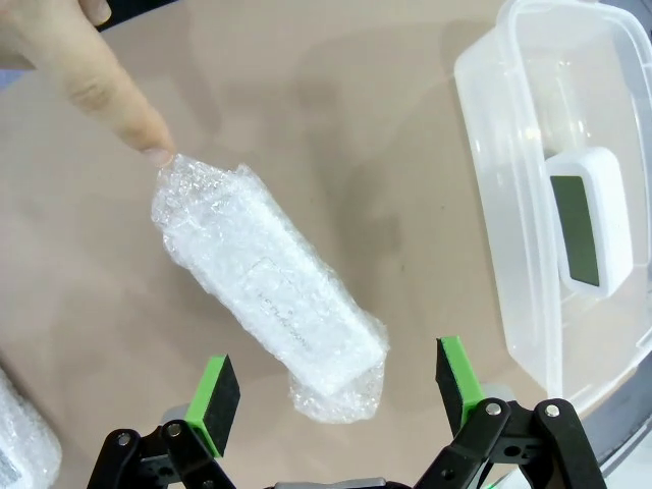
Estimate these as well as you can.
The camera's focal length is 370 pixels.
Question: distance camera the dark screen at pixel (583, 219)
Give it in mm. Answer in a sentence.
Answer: The dark screen at pixel (583, 219) lies at roughly 268 millimetres from the camera.

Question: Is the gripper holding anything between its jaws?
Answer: No, there is nothing held between its jaws.

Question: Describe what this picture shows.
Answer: A hand touches one end of a bubble-wrapped package on a tan surface, with a gripper's green-padded jaws in front and a see-through bin holding a white device with a screen on the right.

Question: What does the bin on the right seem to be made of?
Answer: Clear plastic

